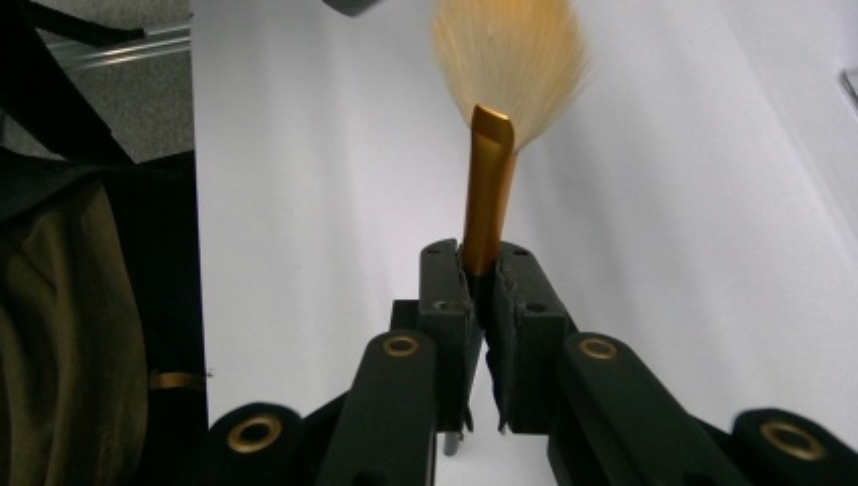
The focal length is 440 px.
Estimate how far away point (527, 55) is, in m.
0.079
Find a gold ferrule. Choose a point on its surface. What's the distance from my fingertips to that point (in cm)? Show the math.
Where the fingertips would meet: at (463, 269), depth ≈ 11.2 cm
Gold ferrule: at (492, 156), depth ≈ 8.3 cm
Forward = object depth - fingertip depth = 8.3 - 11.2 = -2.9 cm
Right of the fingertips ≈ 0.3 cm
Down from the fingertips ≈ -2.3 cm
Distance = sqrt(forward^2 + right^2 + down^2) = sqrt((-2.9)^2 + 0.3^2 + (-2.3)^2) = 3.7 cm
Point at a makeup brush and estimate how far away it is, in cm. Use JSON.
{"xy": [508, 41], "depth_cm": 8.0}
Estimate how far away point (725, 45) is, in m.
0.228
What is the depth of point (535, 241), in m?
0.198
